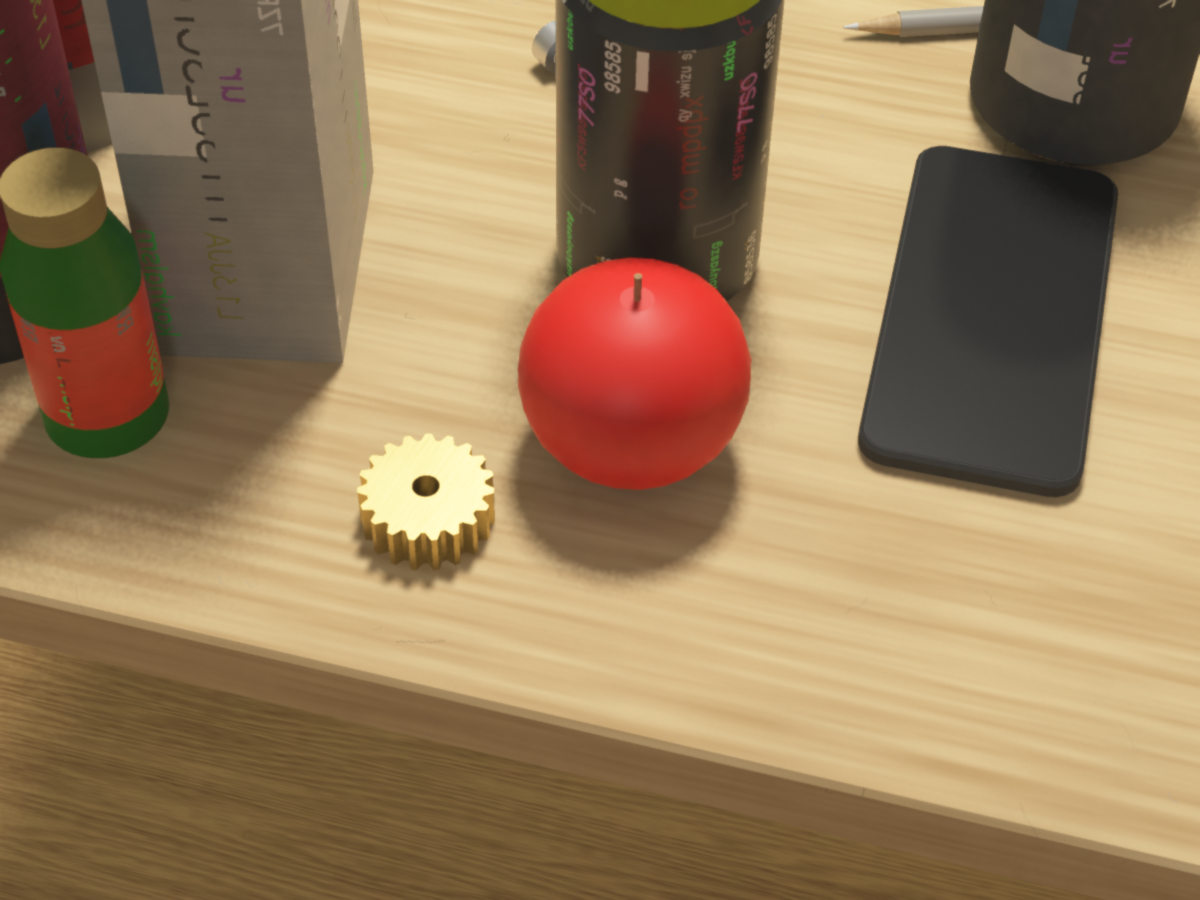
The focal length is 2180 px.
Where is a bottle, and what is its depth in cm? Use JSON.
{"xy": [80, 307], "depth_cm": 66.8}
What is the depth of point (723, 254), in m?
0.743
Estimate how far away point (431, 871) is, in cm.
140.1
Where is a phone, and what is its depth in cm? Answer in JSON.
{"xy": [992, 323], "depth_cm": 75.6}
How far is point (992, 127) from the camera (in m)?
0.823
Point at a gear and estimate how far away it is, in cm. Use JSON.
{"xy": [426, 502], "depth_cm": 69.2}
